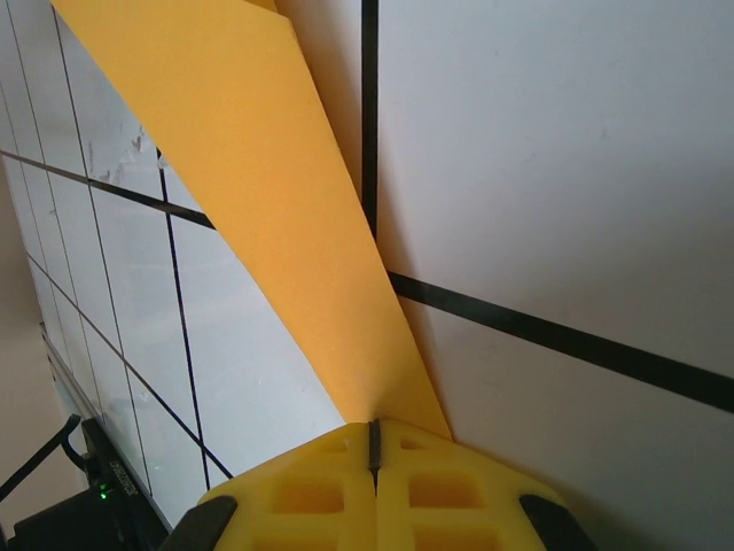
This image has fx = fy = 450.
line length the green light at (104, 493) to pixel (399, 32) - 36.4cm.
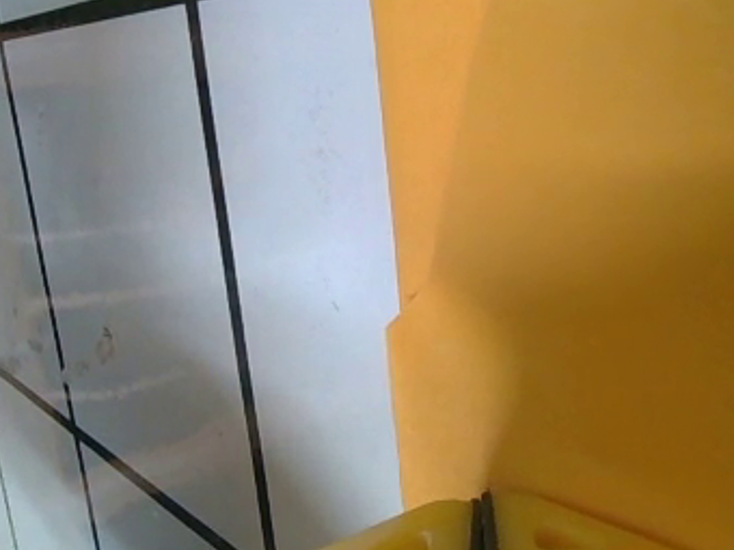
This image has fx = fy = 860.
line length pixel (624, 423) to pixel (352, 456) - 5.4cm.
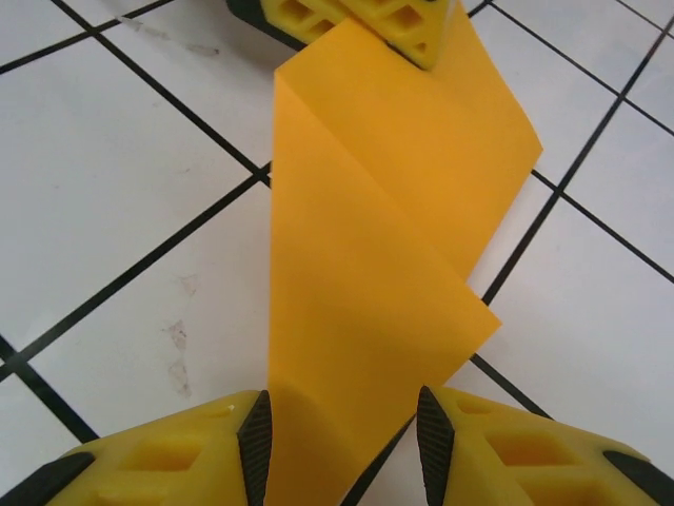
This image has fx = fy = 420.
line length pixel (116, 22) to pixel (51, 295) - 12.9cm.
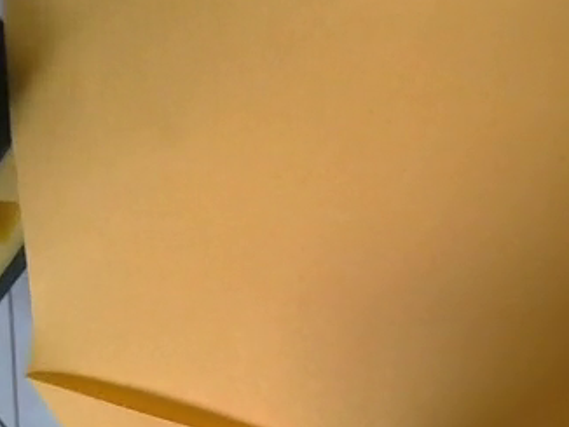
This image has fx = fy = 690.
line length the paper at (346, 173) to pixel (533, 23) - 3.2cm.
